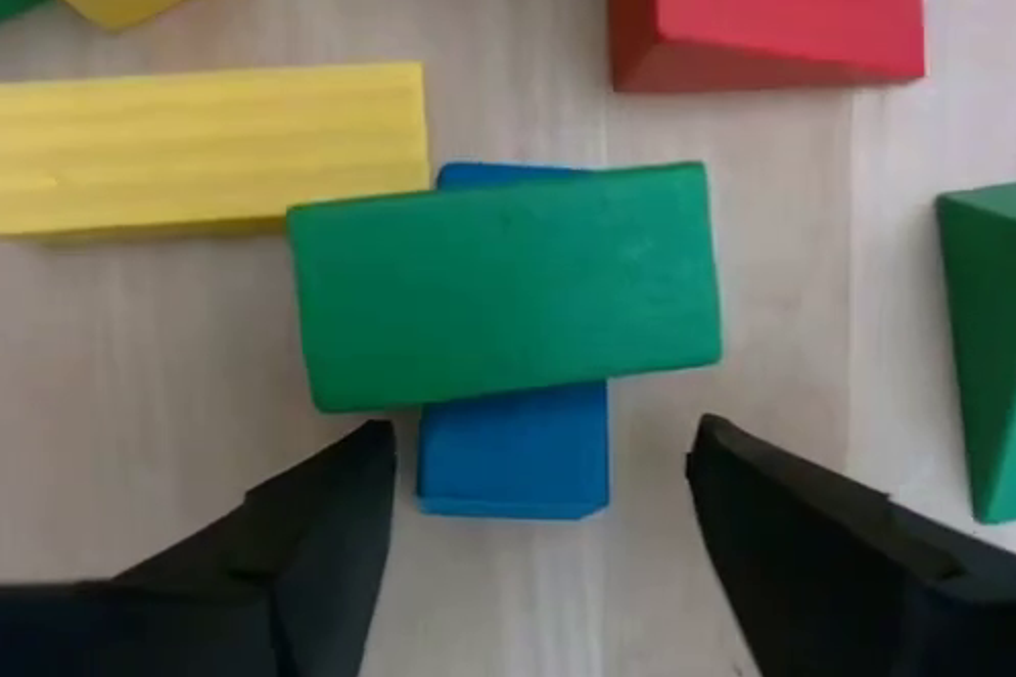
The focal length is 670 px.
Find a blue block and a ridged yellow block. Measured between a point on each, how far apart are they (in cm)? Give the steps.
Blue block: at (516, 448), depth ≈ 10.1 cm
Ridged yellow block: at (197, 146), depth ≈ 10.4 cm
Difference across the image ≈ 6.9 cm
Depth difference = 10.4 - 10.1 = 0.3 cm
Straight-line distance = sqrt(difference across the image^2 + depth difference^2) = sqrt(6.9^2 + 0.3^2) = 6.9 cm
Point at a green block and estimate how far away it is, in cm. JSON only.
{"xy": [503, 285], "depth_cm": 9.4}
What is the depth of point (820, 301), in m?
0.13
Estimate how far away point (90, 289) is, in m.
0.12
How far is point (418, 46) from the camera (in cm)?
11.9
